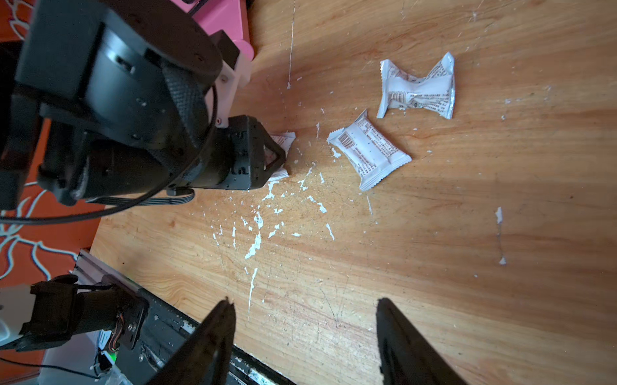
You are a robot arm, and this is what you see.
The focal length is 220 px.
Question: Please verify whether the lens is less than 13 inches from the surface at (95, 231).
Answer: nope

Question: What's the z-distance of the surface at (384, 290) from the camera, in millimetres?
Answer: 212 millimetres

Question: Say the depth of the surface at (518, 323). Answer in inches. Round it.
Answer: 7 inches

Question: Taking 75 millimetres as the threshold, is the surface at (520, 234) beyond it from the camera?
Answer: yep

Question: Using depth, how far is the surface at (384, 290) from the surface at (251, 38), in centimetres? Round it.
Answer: 45 centimetres

